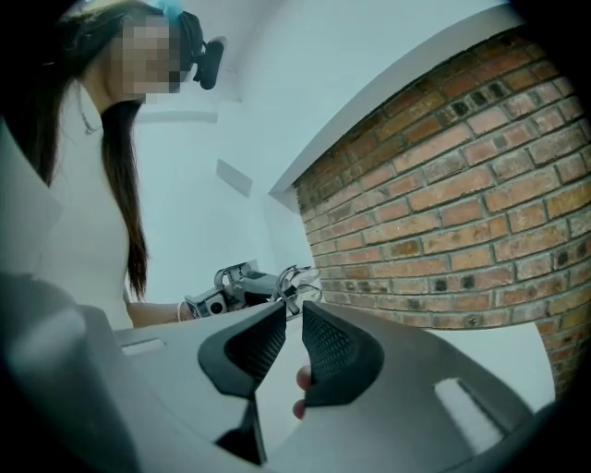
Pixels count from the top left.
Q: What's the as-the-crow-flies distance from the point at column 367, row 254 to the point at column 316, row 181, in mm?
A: 386 mm or so.
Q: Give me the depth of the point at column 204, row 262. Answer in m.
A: The depth is 0.537 m.
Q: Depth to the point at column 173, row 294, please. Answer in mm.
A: Roughly 450 mm from the viewpoint.
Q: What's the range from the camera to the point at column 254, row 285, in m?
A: 0.183 m.
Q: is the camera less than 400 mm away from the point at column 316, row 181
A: no
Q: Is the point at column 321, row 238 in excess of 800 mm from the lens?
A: no
